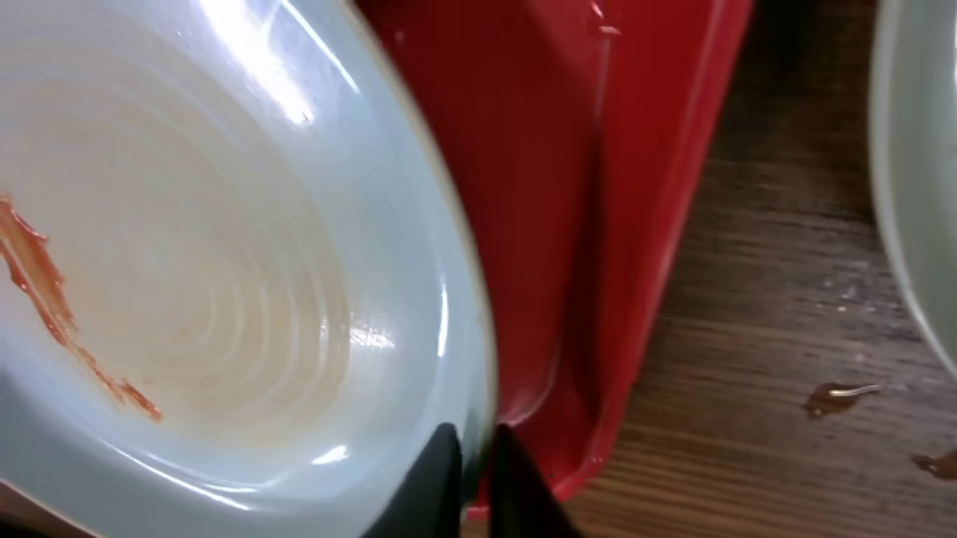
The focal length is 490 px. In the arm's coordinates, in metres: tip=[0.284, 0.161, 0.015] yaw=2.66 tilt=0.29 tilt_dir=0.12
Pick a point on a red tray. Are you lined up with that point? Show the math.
Red tray: pixel (527, 195)
Going straight down, the gripper lands at: (488, 393)
Gap right in the image ≈ 0.004 m
Gap up in the image ≈ 0.043 m
Image right, in the arm's axes = (cos(yaw), sin(yaw)) = (cos(2.66), sin(2.66)) = (-0.886, 0.463)
Image up, in the arm's axes = (-sin(yaw), cos(yaw)) = (-0.463, -0.886)
Move = gap right * image right + gap up * image up = 0.004 * (-0.886, 0.463) + 0.043 * (-0.463, -0.886) = (-0.023, -0.036) m
Goal = tip + move = (0.284, 0.161) + (-0.023, -0.036) = (0.261, 0.125) m
Length of the move = sqrt((-0.023)^2 + (-0.036)^2) = 0.043 m
Lined up (within 0.02 m)? 0.043 >= 0.02, so no
